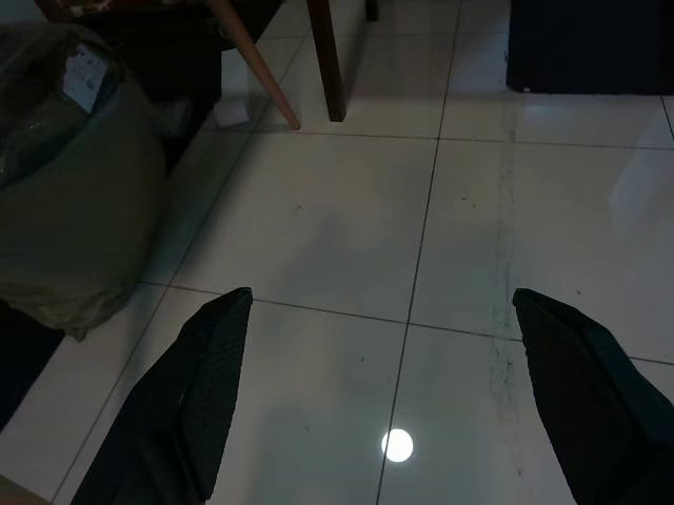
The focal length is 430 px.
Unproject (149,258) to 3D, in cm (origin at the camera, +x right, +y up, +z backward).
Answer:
(-44.8, -2.6, -102.1)

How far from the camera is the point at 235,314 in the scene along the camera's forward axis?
0.10m

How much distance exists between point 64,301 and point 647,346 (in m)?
1.09

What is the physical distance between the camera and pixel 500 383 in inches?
28.37

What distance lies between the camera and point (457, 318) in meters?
0.80

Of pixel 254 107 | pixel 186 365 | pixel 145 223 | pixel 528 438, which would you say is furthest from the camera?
pixel 254 107

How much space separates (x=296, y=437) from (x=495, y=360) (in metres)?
0.37

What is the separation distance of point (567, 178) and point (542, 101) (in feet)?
0.91

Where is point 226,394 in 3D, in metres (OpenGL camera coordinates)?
(-0.023, -0.031, -0.091)

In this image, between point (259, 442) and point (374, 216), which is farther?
point (374, 216)

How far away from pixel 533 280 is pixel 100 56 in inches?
35.87

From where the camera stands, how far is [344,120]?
47.27 inches

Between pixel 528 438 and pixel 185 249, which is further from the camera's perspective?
pixel 185 249

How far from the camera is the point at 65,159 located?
712mm

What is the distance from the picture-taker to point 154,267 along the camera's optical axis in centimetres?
100.4

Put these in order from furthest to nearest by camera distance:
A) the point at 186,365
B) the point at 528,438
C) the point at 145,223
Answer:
the point at 145,223, the point at 528,438, the point at 186,365

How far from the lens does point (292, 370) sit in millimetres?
795

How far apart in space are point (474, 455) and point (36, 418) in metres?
0.83

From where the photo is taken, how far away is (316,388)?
30.20 inches

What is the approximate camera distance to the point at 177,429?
0.07 meters

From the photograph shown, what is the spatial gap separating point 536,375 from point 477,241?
828 mm

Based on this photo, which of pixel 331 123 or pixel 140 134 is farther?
pixel 331 123

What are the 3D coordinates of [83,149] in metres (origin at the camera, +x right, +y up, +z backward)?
(-0.433, 0.167, -0.733)
